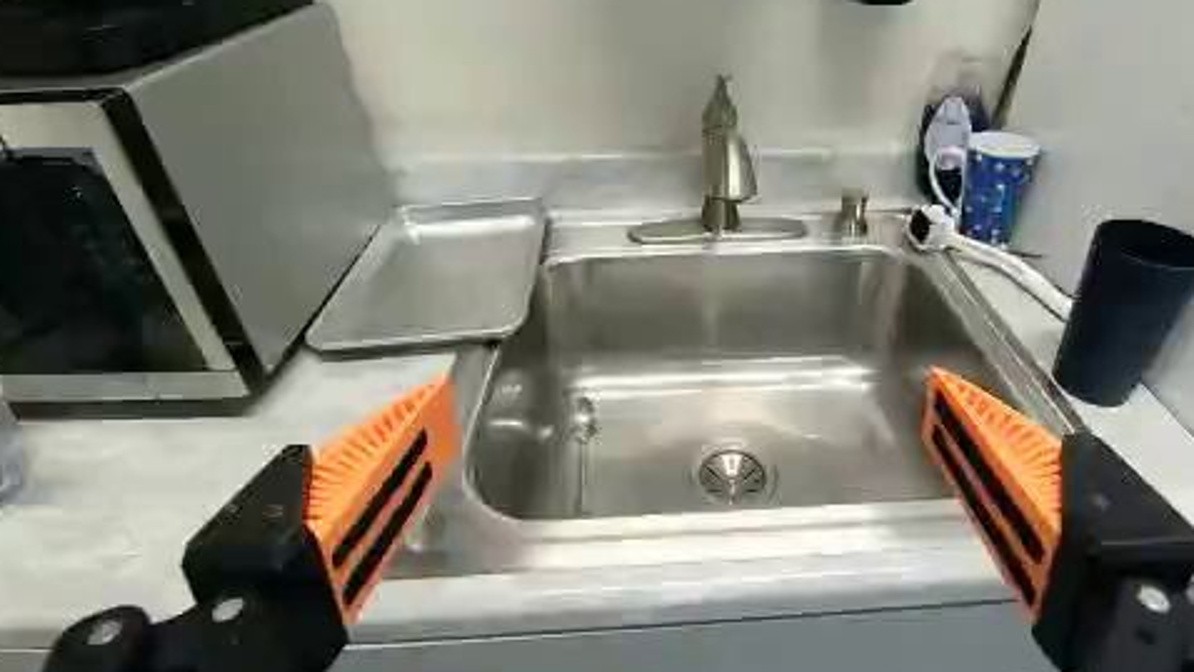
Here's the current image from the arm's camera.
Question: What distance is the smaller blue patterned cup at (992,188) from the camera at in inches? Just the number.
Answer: 31

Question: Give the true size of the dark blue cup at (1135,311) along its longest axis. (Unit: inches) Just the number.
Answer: 7

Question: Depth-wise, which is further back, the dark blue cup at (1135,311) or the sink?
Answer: sink

